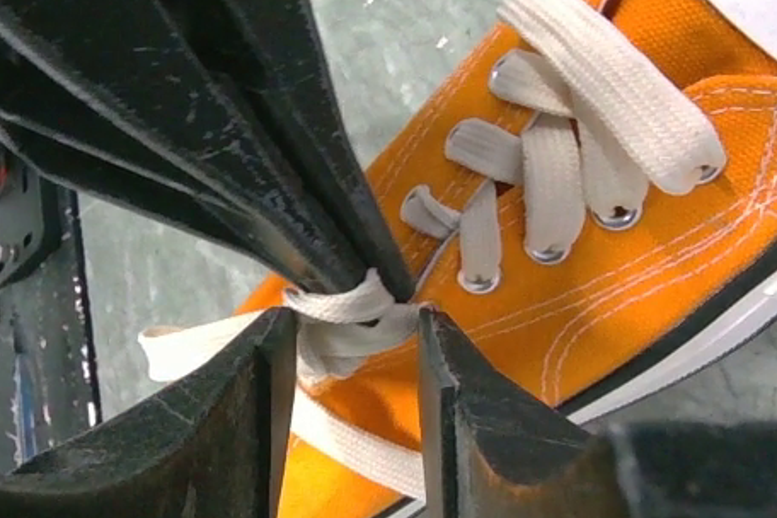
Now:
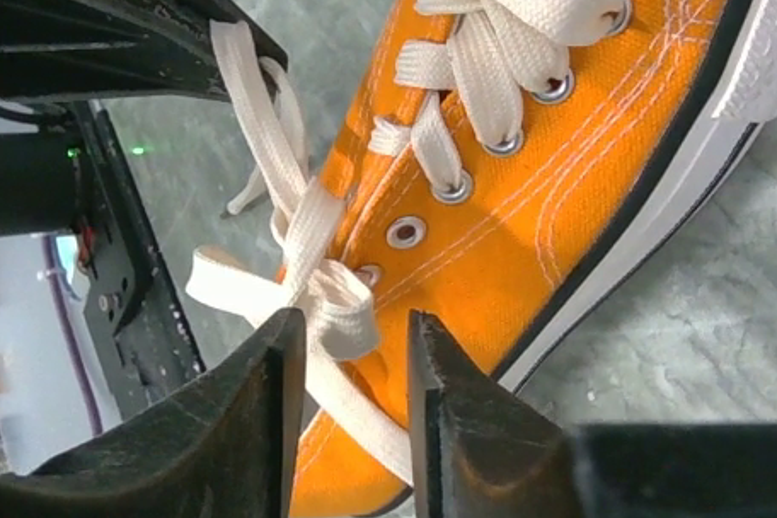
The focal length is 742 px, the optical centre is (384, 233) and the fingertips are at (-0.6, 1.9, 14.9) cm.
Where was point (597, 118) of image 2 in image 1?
[652, 258]
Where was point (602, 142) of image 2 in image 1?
[649, 282]
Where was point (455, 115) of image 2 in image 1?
[512, 212]
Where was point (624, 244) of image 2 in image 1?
[632, 385]
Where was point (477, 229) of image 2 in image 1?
[491, 326]
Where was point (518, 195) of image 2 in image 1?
[545, 306]
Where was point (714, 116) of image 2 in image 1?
[767, 293]
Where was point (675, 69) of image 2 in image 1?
[748, 237]
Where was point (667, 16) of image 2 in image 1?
[757, 184]
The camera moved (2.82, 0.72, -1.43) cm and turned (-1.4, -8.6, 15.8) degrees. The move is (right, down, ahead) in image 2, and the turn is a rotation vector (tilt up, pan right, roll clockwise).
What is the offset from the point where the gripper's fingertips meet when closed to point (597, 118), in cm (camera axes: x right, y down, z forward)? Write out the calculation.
In image 1: (652, 258)
Lens distortion: small
With the camera's turn undone = (652, 258) rotated by (1.4, 8.6, -15.8) degrees = (779, 146)
Shift in x = 779 − 597 = 182 px
Pixels from centre = 779 − 384 = 395 px
Depth = (focal length × move right − pixels from centre × move ahead) ÷ shift = (742 × 2.82 − 395 × (-1.43)) ÷ 182 = (2092.44 − (-564.85)) ÷ 182 = 2657.29 ÷ 182 = 14.6 cm
Right of the camera = (x − centre x) × depth ÷ focal length = (597 − 384) × 14.6 ÷ 742 = 4.2 cm
Down from the camera = (y − centre y) × depth ÷ focal length = (118 − 233) × 14.6 ÷ 742 = -2.3 cm
From the fingertips = (right, down, depth) − fingertips = (4.2, -2.3, 14.6) − (-0.6, 1.9, 14.9) = (4.8, -4.2, -0.3) cm
Between the fingers? no
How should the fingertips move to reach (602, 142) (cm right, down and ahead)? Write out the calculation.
In image 1: (649, 282)
Lens distortion: small
With the camera's turn undone = (649, 282) rotated by (1.4, 8.6, -15.8) degrees = (782, 172)
Shift in x = 782 − 602 = 180 px
Pixels from centre = 782 − 384 = 398 px
Depth = (focal length × move right − pixels from centre × move ahead) ÷ shift = (742 × 2.82 − 398 × (-1.43)) ÷ 180 = (2092.44 − (-569.14)) ÷ 180 = 2661.58 ÷ 180 = 14.8 cm
Right of the camera = (x − centre x) × depth ÷ focal length = (602 − 384) × 14.8 ÷ 742 = 4.3 cm
Down from the camera = (y − centre y) × depth ÷ focal length = (142 − 233) × 14.8 ÷ 742 = -1.8 cm
From the fingertips = (right, down, depth) − fingertips = (4.3, -1.8, 14.8) − (-0.6, 1.9, 14.9) = (4.9, -3.7, -0.1) cm
Between the fingers? no
